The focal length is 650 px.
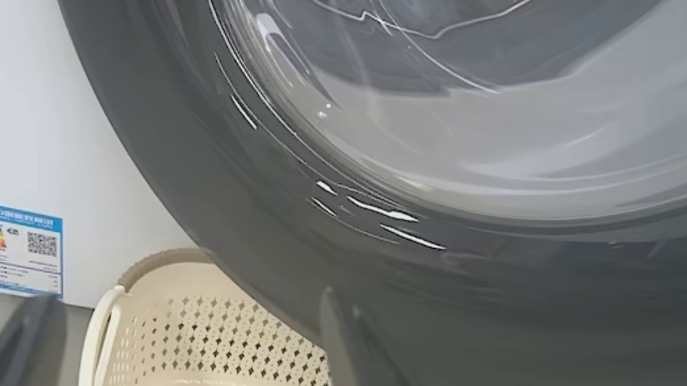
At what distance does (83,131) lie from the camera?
44.5 centimetres

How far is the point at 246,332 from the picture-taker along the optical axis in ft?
1.86

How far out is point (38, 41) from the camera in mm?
396

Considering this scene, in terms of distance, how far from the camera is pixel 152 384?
0.55m

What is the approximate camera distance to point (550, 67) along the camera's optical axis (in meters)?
0.47

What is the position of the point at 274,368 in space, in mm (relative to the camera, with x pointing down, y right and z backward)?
(160, -63, -588)

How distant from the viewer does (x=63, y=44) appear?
399 mm

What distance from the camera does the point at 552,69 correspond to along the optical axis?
1.546ft

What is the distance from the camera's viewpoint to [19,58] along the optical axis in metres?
0.40

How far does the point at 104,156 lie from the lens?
0.46 metres
